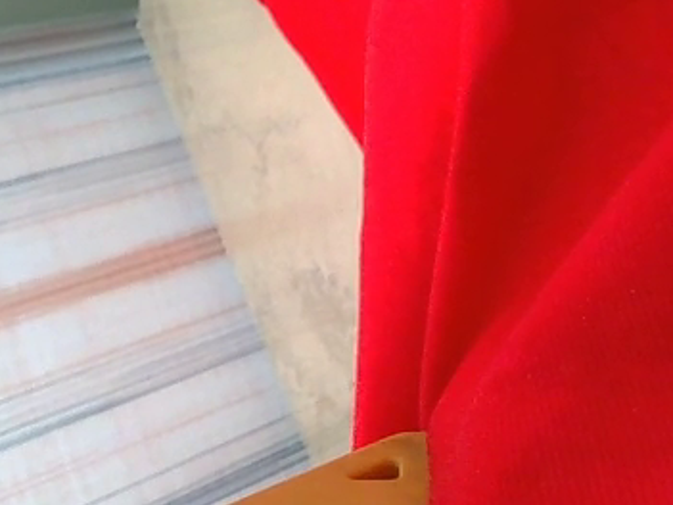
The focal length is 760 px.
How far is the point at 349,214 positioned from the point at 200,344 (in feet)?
1.247

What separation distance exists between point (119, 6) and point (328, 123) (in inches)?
20.09

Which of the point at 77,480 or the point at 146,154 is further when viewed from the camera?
the point at 146,154

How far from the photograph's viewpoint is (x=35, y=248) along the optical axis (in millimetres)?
759

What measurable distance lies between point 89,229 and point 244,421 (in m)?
0.241

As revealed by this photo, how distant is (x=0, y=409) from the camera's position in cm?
71.2

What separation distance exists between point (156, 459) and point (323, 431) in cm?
18.7

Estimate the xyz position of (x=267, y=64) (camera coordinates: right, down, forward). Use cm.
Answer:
(-4.3, -12.0, 48.2)

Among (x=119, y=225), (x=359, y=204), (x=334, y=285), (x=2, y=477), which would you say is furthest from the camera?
(x=119, y=225)

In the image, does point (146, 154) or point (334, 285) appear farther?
point (146, 154)

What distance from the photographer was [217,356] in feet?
2.529

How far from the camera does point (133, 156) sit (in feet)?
2.656

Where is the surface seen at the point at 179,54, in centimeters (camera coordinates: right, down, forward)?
(-13.6, -17.3, 67.0)

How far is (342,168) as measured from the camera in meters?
0.423

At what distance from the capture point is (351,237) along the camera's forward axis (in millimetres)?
441

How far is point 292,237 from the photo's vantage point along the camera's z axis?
0.542 metres

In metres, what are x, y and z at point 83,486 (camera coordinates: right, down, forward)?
(-0.218, 0.203, 0.710)

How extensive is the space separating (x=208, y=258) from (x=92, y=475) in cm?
22.4

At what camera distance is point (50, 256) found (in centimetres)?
76.1

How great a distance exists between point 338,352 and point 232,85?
8.15 inches

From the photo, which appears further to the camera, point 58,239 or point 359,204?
point 58,239

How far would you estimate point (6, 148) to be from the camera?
30.66 inches

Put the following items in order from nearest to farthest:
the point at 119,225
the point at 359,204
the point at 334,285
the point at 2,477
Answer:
1. the point at 359,204
2. the point at 334,285
3. the point at 2,477
4. the point at 119,225
